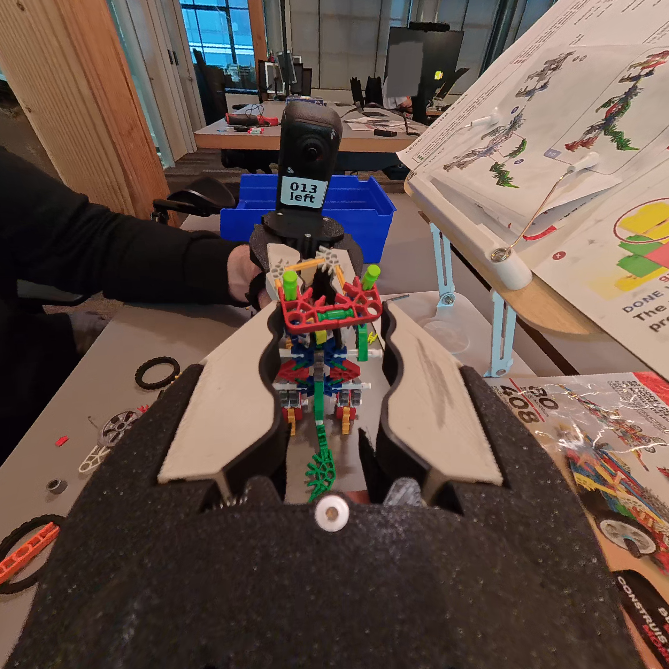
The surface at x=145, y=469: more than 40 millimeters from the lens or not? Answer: Yes.
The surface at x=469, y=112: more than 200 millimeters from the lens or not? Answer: Yes.
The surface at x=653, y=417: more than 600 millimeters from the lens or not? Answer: No.
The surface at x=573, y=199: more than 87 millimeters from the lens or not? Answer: Yes.
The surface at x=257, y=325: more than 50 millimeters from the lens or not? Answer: Yes.
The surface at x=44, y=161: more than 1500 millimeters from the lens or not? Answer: Yes.
